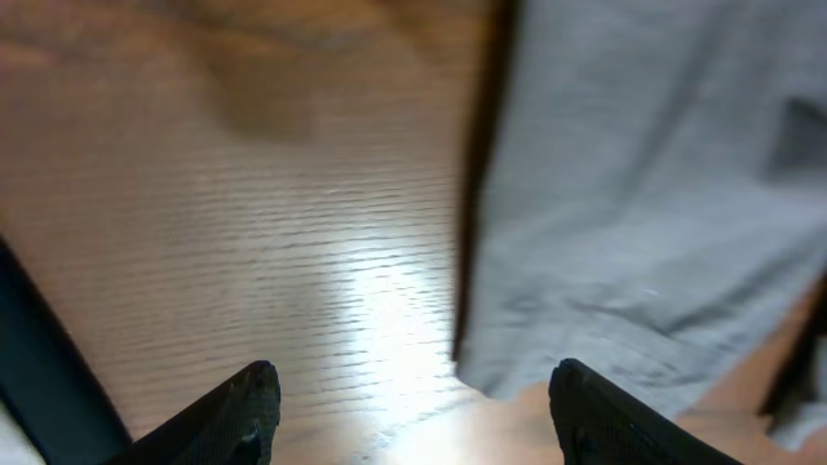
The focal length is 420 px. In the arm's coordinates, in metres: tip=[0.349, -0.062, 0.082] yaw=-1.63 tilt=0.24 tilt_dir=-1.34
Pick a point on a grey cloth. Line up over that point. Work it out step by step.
Grey cloth: pixel (653, 225)
Where the gripper would land: (364, 230)
Gap right in the picture ≈ 0.146 m
Gap up in the picture ≈ -0.009 m
Picture right, in the arm's axes = (cos(yaw), sin(yaw)) = (cos(-1.63), sin(-1.63)) = (-0.059, -0.998)
Picture up, in the arm's axes = (-sin(yaw), cos(yaw)) = (0.998, -0.059)
Move = gap right × picture right + gap up × picture up = 0.146 × (-0.059, -0.998) + (-0.009) × (0.998, -0.059) = (-0.018, -0.145) m
New position = tip + move = (0.349, -0.062) + (-0.018, -0.145) = (0.331, -0.207) m
Length of the move = √((-0.018)² + (-0.145)²) = 0.146 m
Lined up before the move (within 0.02 m)? 0.146 ≥ 0.02, so no
